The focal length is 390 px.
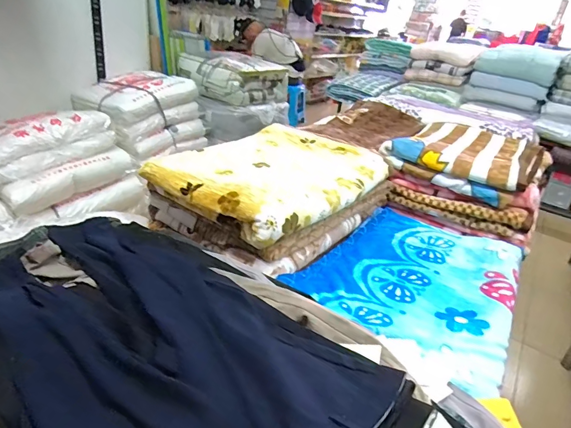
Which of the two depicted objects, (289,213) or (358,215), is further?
(358,215)

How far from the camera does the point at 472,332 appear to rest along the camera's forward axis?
0.877 metres

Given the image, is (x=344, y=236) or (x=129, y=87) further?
(x=129, y=87)

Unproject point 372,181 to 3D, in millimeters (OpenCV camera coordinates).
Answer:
(285, -106, 1273)

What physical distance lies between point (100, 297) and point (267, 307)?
0.300 metres

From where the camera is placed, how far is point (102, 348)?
0.581m

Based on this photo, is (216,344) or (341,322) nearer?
(216,344)

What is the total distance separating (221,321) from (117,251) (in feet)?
1.014

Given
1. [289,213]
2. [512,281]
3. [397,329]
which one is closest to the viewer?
[397,329]

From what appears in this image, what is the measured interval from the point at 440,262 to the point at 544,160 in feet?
2.985

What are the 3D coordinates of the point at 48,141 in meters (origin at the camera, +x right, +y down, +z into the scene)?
(-1.060, -0.323, 1.730)

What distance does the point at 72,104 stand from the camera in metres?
2.387

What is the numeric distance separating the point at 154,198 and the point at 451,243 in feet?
3.056

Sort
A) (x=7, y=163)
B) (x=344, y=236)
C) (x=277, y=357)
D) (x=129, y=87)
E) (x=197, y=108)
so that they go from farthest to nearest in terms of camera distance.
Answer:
(x=197, y=108) → (x=129, y=87) → (x=7, y=163) → (x=344, y=236) → (x=277, y=357)

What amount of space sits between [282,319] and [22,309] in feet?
1.475

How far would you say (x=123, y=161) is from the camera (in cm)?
196.9

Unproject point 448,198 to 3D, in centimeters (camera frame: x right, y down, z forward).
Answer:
(56.5, -5.5, 135.2)

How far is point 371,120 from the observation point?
6.542 ft

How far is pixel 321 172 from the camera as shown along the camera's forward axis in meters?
1.217

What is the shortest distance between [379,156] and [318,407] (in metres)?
1.049

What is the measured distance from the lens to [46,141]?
1.731 m

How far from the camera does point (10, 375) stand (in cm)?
55.3

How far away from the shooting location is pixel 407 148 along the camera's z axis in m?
1.386
